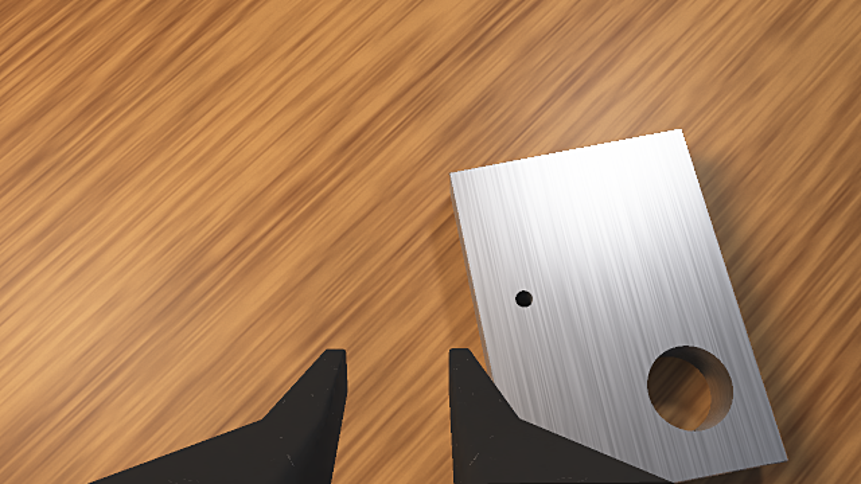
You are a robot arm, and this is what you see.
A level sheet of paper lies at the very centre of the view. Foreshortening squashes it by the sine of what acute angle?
72 degrees.
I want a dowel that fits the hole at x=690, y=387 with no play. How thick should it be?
3.8 cm.
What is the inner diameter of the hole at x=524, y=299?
0.8 cm.
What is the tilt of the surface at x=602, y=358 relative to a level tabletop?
0 degrees.
